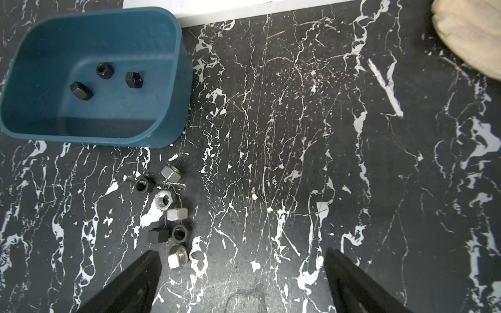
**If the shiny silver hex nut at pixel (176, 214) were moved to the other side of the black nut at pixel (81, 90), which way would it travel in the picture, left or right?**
left

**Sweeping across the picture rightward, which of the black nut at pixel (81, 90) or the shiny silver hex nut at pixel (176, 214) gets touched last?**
the shiny silver hex nut

